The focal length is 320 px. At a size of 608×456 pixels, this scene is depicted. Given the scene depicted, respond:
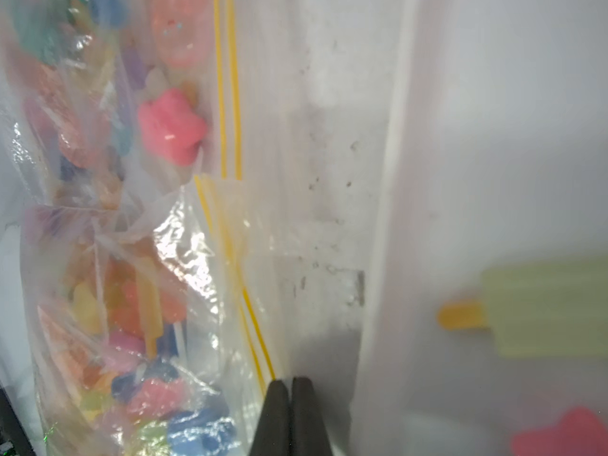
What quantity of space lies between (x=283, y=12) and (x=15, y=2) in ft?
0.533

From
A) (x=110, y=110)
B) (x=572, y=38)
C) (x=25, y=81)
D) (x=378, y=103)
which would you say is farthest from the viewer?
(x=25, y=81)

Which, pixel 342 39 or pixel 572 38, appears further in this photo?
pixel 342 39

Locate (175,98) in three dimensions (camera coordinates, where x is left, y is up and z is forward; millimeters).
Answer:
(42, 40, 101)

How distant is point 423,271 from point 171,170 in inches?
3.47

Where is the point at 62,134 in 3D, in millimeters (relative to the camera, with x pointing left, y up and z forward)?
(118, 43, 147)

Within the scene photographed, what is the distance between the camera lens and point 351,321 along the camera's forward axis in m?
0.086

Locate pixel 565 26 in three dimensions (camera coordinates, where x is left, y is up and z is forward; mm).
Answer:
(-43, 31, 53)

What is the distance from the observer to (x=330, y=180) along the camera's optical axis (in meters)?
0.085

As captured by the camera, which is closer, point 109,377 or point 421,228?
point 421,228

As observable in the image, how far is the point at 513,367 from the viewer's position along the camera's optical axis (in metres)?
0.065

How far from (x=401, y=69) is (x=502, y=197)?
3.2 centimetres

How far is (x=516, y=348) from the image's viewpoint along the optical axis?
64mm

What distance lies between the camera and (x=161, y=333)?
4.71 inches

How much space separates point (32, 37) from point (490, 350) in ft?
0.706

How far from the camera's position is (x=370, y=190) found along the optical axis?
0.260 feet

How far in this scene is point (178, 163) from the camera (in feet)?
0.353

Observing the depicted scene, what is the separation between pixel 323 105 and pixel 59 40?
13.5 cm

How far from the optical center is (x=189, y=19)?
93 millimetres

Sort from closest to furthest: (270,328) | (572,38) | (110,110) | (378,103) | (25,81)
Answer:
(572,38) < (378,103) < (270,328) < (110,110) < (25,81)

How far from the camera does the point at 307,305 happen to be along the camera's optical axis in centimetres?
9.2

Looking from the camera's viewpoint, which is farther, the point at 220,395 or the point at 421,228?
the point at 220,395

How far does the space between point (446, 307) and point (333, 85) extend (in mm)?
55
